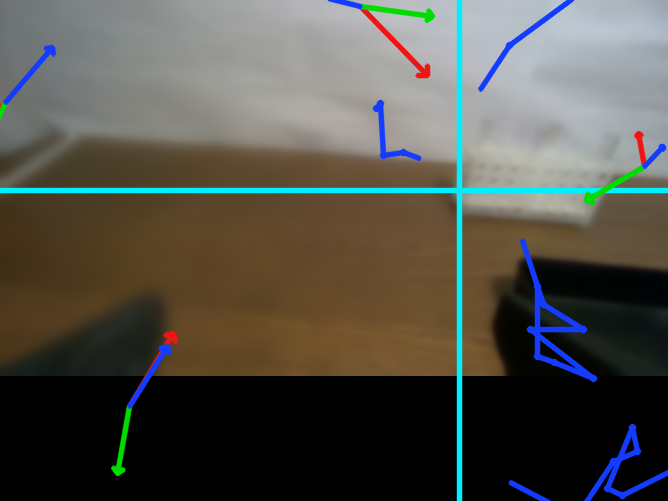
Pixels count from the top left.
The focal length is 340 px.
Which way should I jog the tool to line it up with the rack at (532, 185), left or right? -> right
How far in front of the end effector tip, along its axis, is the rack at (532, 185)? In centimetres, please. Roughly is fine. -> around 33 centimeters
